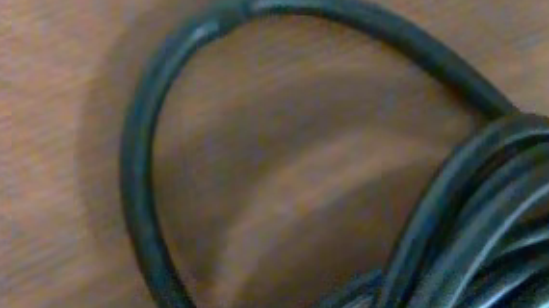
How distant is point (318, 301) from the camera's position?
0.118 metres

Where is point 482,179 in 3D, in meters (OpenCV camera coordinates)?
(0.037, 0.004, 0.106)

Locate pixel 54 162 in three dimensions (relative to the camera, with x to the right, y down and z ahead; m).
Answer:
(-0.039, 0.002, 0.121)

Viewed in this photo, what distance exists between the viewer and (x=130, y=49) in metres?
0.127

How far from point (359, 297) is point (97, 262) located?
4.8 centimetres

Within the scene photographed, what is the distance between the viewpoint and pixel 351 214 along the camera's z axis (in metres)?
0.123

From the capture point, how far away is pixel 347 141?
0.126m

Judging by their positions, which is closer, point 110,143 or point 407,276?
point 407,276

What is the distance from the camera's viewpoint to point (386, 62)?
130 mm

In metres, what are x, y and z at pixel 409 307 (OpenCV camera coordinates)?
(0.021, 0.023, 0.092)

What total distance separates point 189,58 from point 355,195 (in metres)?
0.041

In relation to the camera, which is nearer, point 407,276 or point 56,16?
point 407,276

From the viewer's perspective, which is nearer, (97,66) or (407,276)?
(407,276)

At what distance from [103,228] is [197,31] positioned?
0.040 m

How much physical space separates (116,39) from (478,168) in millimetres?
72

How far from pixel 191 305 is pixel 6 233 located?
0.035 metres

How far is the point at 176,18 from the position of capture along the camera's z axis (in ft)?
0.422

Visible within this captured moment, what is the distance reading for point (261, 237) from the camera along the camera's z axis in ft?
0.398

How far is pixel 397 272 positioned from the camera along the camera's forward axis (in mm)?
97

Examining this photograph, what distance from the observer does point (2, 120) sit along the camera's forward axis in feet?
0.400

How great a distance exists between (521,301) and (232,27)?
0.075 m
